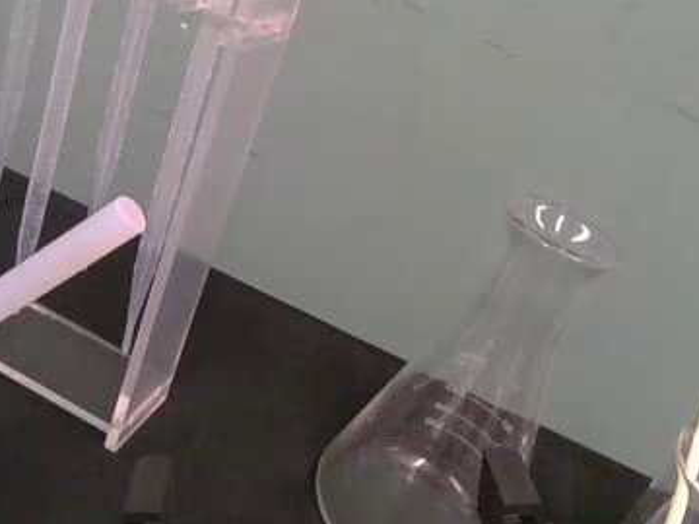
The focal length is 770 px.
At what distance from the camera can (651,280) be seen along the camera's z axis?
2.117 feet

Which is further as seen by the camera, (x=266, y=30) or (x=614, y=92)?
(x=614, y=92)

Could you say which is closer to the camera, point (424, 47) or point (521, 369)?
point (521, 369)

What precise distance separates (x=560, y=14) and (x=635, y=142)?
0.379ft

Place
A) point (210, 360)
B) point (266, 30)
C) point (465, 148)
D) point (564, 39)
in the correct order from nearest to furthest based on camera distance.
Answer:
1. point (266, 30)
2. point (210, 360)
3. point (564, 39)
4. point (465, 148)

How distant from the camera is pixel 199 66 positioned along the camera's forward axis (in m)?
0.25

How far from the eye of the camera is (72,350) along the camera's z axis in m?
0.34

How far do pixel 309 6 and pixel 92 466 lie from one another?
0.46 m

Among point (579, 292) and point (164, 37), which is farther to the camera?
point (164, 37)

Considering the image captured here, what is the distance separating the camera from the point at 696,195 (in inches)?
24.04

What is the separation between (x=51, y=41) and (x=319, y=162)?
0.29 meters

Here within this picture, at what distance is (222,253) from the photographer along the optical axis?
29.83 inches

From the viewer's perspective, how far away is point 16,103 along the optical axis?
280mm

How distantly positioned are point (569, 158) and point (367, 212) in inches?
7.01

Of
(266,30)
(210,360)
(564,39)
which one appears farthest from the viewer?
(564,39)

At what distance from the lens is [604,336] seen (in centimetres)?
67.5

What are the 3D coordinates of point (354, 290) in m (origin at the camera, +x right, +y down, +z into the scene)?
(0.003, 0.026, 0.727)

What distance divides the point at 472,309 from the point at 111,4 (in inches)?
21.52

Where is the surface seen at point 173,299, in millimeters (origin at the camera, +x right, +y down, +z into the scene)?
(-67, 14, 288)

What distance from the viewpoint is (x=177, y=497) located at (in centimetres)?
30.1

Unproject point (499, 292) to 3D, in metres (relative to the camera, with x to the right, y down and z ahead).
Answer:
(0.053, 0.010, 0.277)

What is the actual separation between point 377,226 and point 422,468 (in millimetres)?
416

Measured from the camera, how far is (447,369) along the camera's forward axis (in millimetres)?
289
